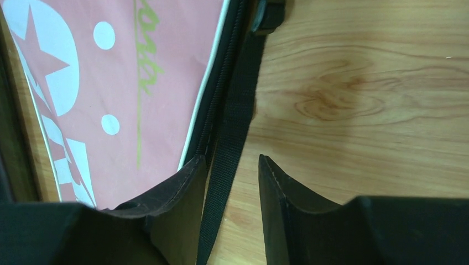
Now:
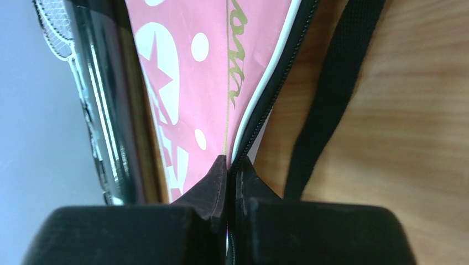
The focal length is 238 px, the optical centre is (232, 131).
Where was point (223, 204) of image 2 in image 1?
on the gripper
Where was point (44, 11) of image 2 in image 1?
out of view
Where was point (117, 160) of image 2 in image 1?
out of view
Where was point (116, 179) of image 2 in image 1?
out of view
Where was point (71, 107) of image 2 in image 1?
out of view
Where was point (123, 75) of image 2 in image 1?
out of view
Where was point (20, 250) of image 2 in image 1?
out of view
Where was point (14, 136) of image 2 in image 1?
out of view
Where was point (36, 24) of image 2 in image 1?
out of view
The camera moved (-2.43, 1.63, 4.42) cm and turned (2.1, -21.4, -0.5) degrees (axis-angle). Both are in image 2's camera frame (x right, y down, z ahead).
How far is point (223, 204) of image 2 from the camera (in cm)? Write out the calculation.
Same point in image 1: it moves with the camera, so can't triangulate
Depth ≈ 7.6 cm
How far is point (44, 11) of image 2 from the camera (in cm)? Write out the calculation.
Same point in image 1: out of view, so can't triangulate
Depth ≈ 46.8 cm
